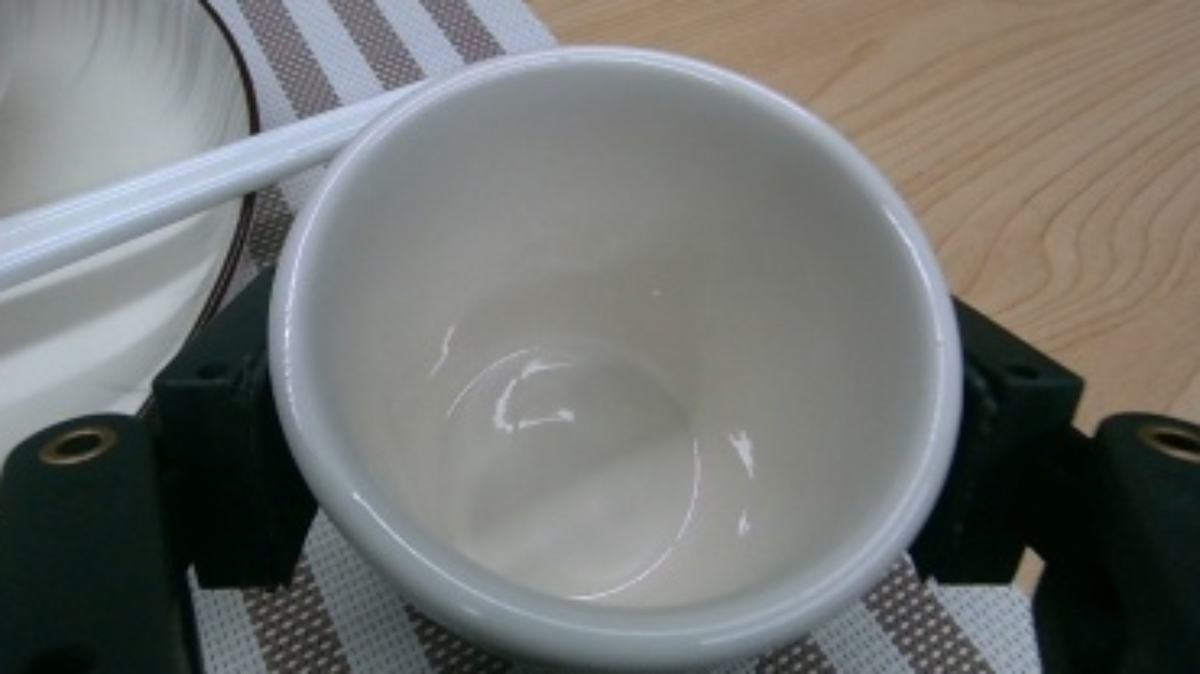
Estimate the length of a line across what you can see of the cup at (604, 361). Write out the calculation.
Real size ≈ 6.1 cm
Edges: (274, 361), (958, 361)
Apparent size = 958 - 274 = 684 px
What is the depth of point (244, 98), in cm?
12.9
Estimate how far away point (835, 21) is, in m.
0.200
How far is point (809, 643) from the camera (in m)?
0.115
